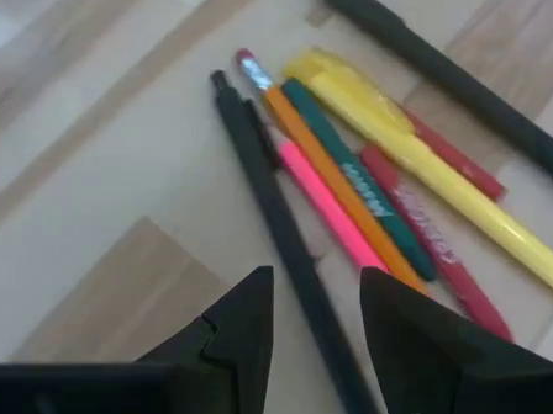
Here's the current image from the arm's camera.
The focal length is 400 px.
the black pen seen at x=279, y=223 depth (from camera) - 13.6 centimetres
camera range to pixel x=163, y=79 - 15.4 centimetres
pixel x=435, y=181 depth estimate - 14.2 centimetres
depth of pixel x=198, y=15 - 16.2 centimetres
